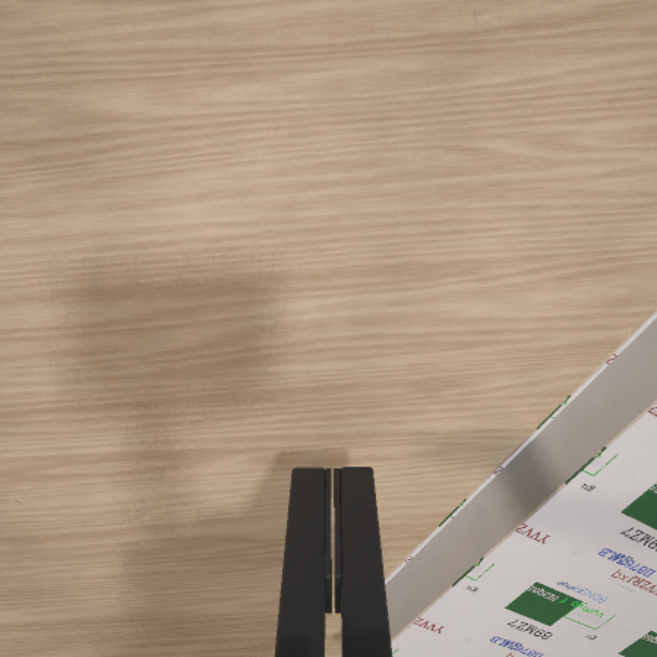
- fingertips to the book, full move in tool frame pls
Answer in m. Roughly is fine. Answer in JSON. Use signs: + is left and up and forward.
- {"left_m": -0.09, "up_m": -0.01, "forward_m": 0.00}
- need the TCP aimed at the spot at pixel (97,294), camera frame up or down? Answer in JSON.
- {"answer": "up"}
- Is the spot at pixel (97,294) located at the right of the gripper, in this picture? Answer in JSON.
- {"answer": false}
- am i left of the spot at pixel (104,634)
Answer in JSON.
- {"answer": false}
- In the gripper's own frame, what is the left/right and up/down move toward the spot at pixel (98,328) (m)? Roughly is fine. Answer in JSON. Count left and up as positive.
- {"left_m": 0.07, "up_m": 0.04}
